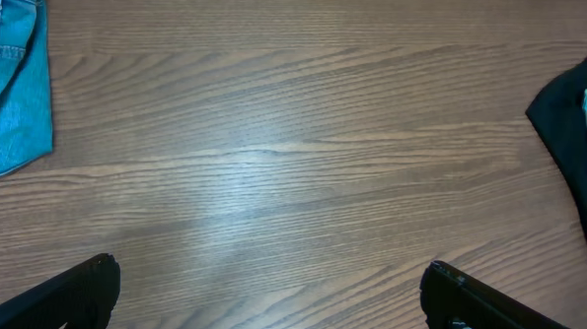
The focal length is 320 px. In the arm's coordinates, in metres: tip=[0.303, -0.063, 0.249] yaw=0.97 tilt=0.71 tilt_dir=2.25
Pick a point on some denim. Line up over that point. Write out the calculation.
Denim: pixel (2, 75)
Spot straight below the gripper: (213, 240)
Offset right in the image ≈ -0.202 m
Offset up in the image ≈ 0.149 m
Image right, in the arm's axes = (cos(yaw), sin(yaw)) = (cos(0.97), sin(0.97)) = (0.565, 0.825)
Image up, in the arm's axes = (-sin(yaw), cos(yaw)) = (-0.825, 0.565)
Move = offset right × image right + offset up × image up = -0.202 × (0.565, 0.825) + 0.149 × (-0.825, 0.565) = (-0.237, -0.082) m
Goal = tip + move = (0.303, -0.063) + (-0.237, -0.082) = (0.066, -0.145) m
Length of the move = √((-0.237)² + (-0.082)²) = 0.251 m
Already lined up (within 0.02 m)? 0.251 ≥ 0.02, so no
